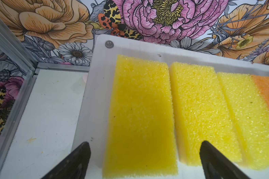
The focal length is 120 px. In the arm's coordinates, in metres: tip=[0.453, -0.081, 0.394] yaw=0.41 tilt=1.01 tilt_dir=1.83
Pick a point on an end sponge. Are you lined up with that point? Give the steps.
End sponge: pixel (140, 117)
Spot straight below the gripper: (141, 150)
Offset right in the picture ≈ -0.002 m
Offset up in the picture ≈ 0.028 m
Picture right, in the arm's axes = (cos(yaw), sin(yaw)) = (cos(0.41), sin(0.41)) = (0.917, 0.399)
Picture up, in the arm's axes = (-sin(yaw), cos(yaw)) = (-0.399, 0.917)
Move = offset right · picture right + offset up · picture up = -0.002 · (0.917, 0.399) + 0.028 · (-0.399, 0.917) = (-0.013, 0.025) m
Target = tip + move = (0.453, -0.081) + (-0.013, 0.025) = (0.440, -0.056) m
Distance to move = √((-0.013)² + 0.025²) = 0.028 m
Lined up (within 0.02 m)? 0.028 ≥ 0.02, so no
